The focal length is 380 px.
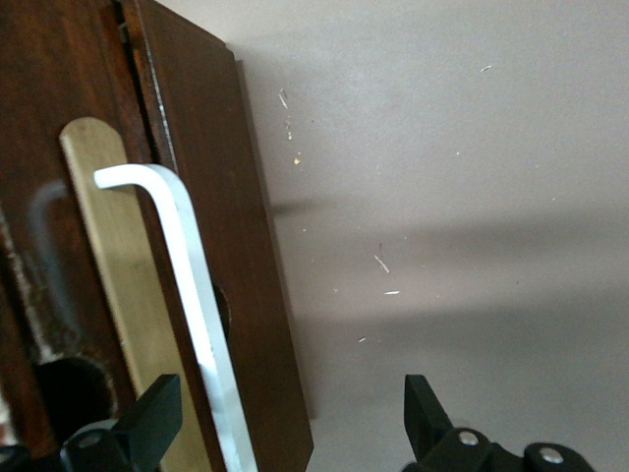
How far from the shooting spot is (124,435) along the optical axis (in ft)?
0.371

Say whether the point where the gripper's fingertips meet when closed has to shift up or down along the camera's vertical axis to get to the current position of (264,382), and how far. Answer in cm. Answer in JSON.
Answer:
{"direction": "down", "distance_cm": 3.2}

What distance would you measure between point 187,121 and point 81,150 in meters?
0.069

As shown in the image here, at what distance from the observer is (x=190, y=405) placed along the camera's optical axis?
0.181 metres

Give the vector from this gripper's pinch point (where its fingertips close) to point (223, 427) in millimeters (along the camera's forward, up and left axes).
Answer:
(-5, -16, 29)

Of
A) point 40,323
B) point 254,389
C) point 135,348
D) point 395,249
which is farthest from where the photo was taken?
point 395,249

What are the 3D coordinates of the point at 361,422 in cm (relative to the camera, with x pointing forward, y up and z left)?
(32.5, -15.6, -3.7)

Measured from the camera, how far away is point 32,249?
12.5cm

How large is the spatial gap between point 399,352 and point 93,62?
0.887ft

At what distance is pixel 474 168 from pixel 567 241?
0.261 feet

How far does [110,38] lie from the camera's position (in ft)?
0.557

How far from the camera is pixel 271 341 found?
10.73 inches

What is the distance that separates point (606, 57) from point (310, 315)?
0.264 metres

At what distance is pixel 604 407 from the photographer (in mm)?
274

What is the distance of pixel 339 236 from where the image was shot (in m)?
0.293

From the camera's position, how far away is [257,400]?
23.8cm

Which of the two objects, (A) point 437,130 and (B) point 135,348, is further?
(A) point 437,130

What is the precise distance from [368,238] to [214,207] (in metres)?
0.121

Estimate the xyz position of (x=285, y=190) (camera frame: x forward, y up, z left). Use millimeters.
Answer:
(295, 39, 25)

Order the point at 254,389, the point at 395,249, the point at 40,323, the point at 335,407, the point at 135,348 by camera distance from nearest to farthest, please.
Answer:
the point at 40,323 → the point at 135,348 → the point at 254,389 → the point at 395,249 → the point at 335,407

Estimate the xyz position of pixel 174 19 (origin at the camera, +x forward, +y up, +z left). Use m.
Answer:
(0.206, 0.121, 0.078)

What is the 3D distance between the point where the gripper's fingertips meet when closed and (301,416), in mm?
170

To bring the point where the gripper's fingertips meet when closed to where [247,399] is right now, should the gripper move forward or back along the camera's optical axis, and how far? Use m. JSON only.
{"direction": "forward", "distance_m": 0.060}

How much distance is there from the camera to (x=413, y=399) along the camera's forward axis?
5.24 inches

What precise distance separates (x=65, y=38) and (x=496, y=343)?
31.0 cm

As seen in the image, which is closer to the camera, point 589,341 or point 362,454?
point 589,341

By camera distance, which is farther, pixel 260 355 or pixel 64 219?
pixel 260 355
